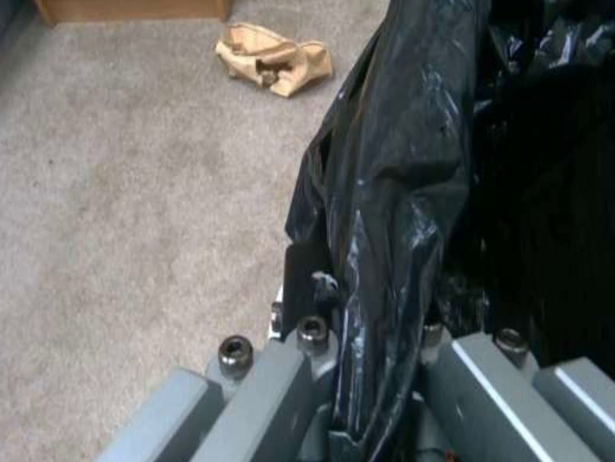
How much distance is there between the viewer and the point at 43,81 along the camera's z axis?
2.225ft

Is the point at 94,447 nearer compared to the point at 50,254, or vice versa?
the point at 94,447

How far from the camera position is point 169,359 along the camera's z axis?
1.411 feet

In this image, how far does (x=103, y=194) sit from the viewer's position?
1.794 ft

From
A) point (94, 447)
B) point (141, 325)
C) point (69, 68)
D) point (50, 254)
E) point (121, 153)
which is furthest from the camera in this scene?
point (69, 68)

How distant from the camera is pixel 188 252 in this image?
1.619 ft

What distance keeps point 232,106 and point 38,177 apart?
31.1 centimetres

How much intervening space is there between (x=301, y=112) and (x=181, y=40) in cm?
28.4

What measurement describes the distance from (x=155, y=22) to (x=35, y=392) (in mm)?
553

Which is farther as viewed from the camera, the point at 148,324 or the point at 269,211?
the point at 269,211

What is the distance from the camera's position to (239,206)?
0.523m

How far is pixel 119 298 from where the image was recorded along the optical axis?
469 millimetres

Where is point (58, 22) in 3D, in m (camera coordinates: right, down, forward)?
(-0.518, -0.325, 0.762)

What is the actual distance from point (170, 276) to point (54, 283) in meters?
0.158

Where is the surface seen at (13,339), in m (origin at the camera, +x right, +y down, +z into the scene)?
(-0.360, 0.100, 0.449)

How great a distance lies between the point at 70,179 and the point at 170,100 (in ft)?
0.595

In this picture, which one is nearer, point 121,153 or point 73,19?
point 121,153

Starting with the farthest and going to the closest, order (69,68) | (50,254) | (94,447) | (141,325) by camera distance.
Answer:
(69,68), (50,254), (141,325), (94,447)

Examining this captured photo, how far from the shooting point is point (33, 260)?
0.502 metres

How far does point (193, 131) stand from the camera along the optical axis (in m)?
0.594

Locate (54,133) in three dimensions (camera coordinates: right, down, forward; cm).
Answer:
(-42.0, -12.1, 61.3)

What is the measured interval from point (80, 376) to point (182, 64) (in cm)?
43.1

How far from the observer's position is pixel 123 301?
466 millimetres
